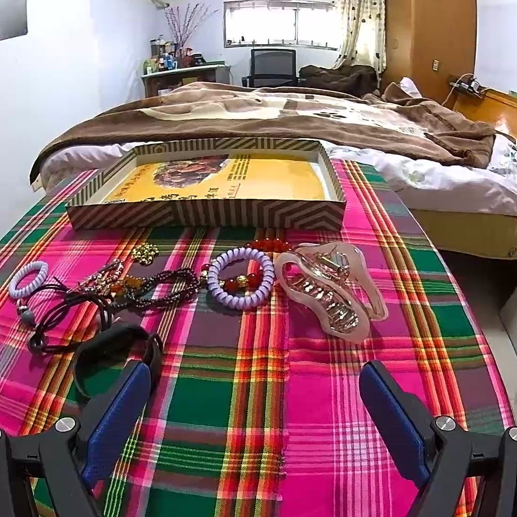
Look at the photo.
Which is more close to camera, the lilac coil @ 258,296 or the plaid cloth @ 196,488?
the plaid cloth
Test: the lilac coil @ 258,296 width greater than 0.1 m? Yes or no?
no
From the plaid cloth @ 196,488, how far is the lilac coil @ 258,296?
139 mm
